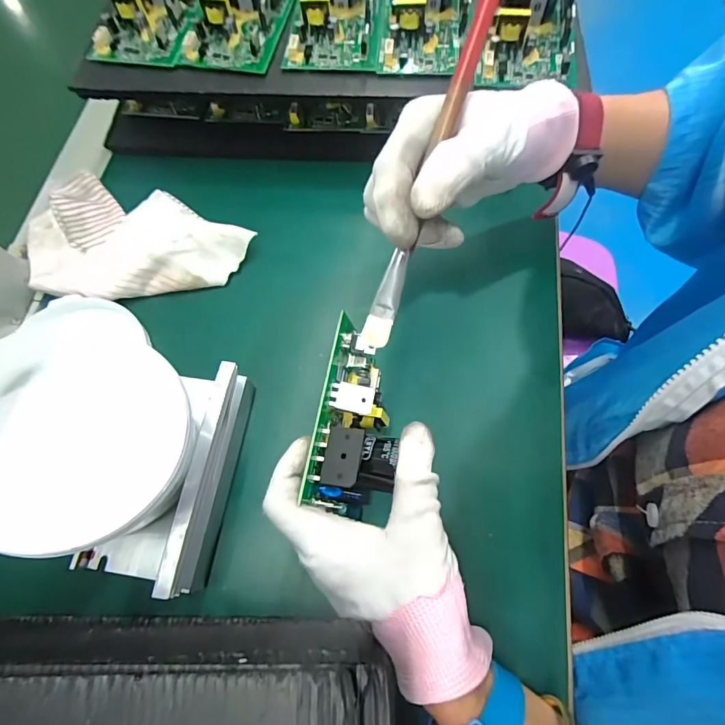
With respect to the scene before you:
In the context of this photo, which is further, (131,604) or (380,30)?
(380,30)

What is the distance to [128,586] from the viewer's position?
25.8cm

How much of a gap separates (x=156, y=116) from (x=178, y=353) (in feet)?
0.783

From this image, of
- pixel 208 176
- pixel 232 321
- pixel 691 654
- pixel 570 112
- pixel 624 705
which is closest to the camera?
pixel 691 654

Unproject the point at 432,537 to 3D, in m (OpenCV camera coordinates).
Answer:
(0.034, 0.085, 0.207)

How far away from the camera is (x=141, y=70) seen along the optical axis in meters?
0.337

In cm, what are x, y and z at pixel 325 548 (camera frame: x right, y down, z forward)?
(-1.7, 8.7, 20.0)

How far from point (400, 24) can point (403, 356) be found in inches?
10.08

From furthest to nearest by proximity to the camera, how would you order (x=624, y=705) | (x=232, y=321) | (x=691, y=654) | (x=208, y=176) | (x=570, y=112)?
(x=208, y=176), (x=232, y=321), (x=570, y=112), (x=624, y=705), (x=691, y=654)

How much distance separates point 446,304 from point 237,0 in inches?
11.82

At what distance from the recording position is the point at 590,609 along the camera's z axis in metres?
0.296

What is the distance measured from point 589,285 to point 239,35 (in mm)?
506

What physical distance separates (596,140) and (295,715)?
1.055 ft

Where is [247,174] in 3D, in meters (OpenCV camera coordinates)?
(-0.104, -0.169, 0.384)

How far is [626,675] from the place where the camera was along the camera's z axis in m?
0.207

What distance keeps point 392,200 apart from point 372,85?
0.176m

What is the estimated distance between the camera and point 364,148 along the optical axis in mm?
378

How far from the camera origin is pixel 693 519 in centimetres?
17.9

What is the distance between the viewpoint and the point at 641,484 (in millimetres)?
230

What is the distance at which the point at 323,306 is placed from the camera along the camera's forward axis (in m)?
0.333

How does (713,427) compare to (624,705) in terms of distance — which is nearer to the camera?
(713,427)

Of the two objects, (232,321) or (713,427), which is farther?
(232,321)

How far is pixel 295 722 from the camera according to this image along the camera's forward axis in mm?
135
